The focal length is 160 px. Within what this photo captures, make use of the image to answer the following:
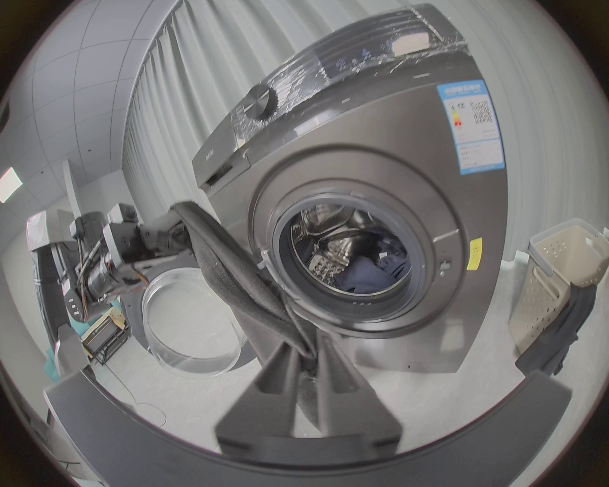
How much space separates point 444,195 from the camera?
17.0 cm

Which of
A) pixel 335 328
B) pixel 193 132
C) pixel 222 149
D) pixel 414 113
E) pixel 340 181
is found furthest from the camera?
pixel 193 132

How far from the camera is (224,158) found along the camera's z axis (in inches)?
11.39

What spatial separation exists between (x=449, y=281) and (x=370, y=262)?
329mm

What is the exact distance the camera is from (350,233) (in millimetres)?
604

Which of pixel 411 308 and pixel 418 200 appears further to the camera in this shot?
pixel 411 308

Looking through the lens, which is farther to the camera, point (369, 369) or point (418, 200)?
point (369, 369)

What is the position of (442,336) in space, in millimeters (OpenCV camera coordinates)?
(310, 212, 272)

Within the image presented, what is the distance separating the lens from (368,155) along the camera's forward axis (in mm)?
195

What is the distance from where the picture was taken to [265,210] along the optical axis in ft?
1.11

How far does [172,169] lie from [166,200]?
58.9cm

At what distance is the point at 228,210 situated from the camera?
38.6cm

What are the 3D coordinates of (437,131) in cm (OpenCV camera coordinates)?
(15.3, -12.9, 13.5)

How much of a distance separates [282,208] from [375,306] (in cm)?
32.0

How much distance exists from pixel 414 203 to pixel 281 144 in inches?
8.52

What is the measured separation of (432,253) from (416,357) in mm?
344

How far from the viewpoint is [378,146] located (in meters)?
0.18

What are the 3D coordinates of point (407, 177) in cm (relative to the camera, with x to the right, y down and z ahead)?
(13.3, -8.6, 18.6)

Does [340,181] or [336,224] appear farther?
[336,224]

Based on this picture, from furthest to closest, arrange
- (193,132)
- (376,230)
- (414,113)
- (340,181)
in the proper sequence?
(193,132), (376,230), (340,181), (414,113)

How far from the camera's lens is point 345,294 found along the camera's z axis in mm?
454

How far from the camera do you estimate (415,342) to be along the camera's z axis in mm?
320

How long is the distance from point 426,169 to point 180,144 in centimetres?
168.2
